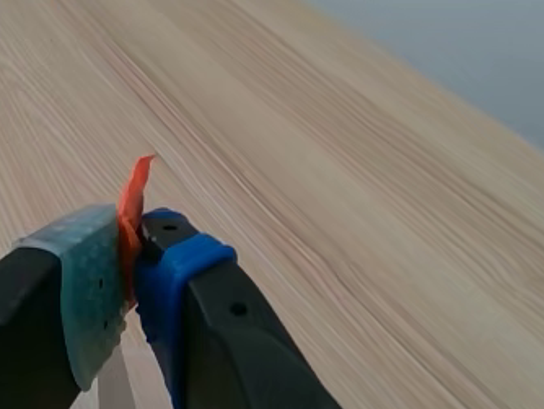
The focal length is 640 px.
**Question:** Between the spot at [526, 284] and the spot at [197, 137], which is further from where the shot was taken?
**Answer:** The spot at [197, 137].

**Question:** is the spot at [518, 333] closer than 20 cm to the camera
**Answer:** No.

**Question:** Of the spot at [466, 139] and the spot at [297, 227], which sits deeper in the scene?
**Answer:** The spot at [466, 139].

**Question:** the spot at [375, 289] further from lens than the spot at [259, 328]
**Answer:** Yes.

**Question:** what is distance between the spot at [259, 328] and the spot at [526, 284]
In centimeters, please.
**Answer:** 34.3 cm.

